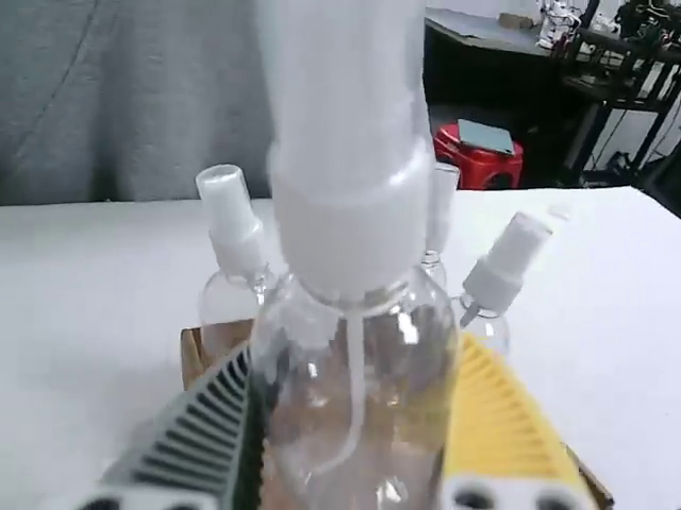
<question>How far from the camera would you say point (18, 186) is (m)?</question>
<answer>0.413 metres.</answer>
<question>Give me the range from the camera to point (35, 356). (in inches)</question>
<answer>11.2 inches.</answer>
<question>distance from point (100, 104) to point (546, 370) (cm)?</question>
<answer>39.5 centimetres.</answer>
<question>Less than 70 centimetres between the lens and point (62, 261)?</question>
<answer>Yes.</answer>
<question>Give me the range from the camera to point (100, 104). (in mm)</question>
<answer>388 millimetres.</answer>
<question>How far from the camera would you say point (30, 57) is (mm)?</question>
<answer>349 millimetres.</answer>
